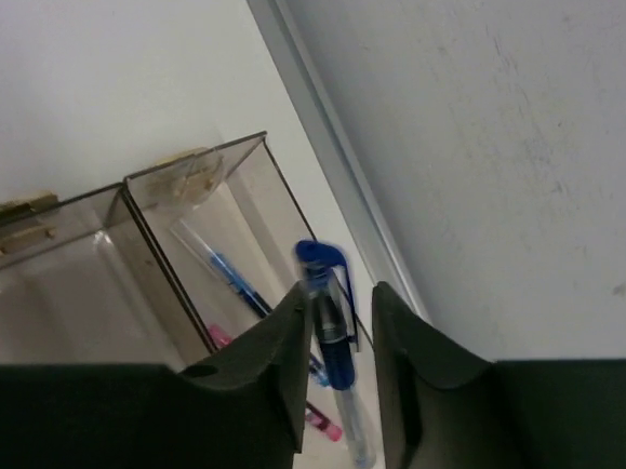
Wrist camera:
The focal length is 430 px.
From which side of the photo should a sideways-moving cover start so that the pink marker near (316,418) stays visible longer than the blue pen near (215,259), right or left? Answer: Left.
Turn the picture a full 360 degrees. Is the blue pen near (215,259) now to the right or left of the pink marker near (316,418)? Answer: Left.
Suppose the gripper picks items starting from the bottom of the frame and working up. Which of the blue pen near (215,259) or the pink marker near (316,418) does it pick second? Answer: The blue pen.
